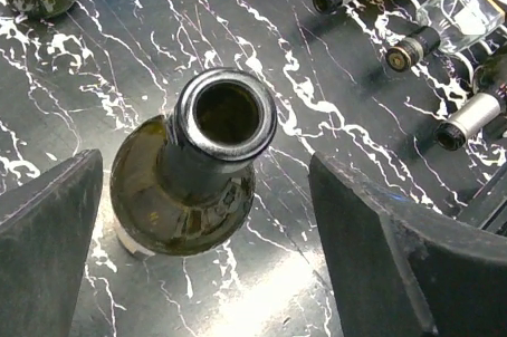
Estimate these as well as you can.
Operator: Would the wine bottle @ column 466, row 11 remain out ahead of the end effector after it moves 50 cm forward?
Robot: No.
Operator: Left or right: where is the wine bottle @ column 466, row 11 relative to the jaws?
Robot: Right.
